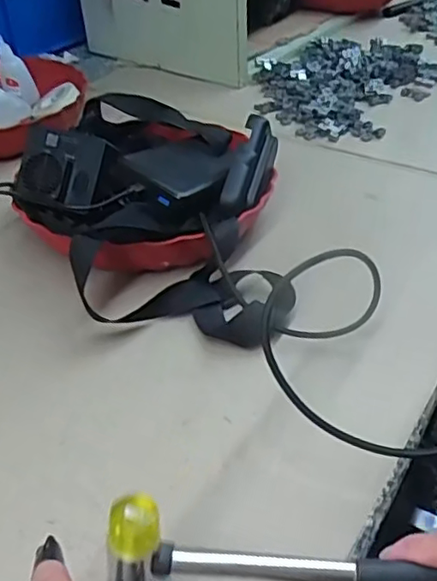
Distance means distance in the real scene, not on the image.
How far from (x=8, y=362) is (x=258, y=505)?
9.29 inches

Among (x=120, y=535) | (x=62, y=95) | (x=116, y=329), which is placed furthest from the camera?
(x=62, y=95)

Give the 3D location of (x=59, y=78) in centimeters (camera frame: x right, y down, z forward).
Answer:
(-21.0, -28.2, 84.9)

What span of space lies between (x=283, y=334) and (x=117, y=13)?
72.6 cm

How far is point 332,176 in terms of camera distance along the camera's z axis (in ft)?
2.261

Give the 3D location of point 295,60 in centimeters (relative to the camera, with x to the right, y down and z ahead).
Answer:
(12.0, -35.8, 97.0)

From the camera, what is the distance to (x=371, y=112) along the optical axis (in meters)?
0.806

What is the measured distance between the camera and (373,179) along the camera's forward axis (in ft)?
2.210

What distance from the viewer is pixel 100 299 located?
22.08 inches

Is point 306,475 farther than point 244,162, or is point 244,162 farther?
point 244,162

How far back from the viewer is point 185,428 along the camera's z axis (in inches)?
16.55

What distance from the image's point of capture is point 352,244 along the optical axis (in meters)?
0.673

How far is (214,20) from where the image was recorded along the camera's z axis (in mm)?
903

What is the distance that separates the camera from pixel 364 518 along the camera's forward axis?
1.180 ft

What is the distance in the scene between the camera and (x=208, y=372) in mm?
460

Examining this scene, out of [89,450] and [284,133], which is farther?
[284,133]

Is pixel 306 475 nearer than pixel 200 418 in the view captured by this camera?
Yes

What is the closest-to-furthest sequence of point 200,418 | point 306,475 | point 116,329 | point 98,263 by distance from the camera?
point 306,475 → point 200,418 → point 116,329 → point 98,263

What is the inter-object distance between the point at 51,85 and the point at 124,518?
713 millimetres

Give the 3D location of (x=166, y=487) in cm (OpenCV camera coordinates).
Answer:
(-3.2, 12.4, 38.5)

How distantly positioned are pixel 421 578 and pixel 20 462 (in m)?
0.260

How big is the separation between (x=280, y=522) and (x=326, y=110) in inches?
23.27

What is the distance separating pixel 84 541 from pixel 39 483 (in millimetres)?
57
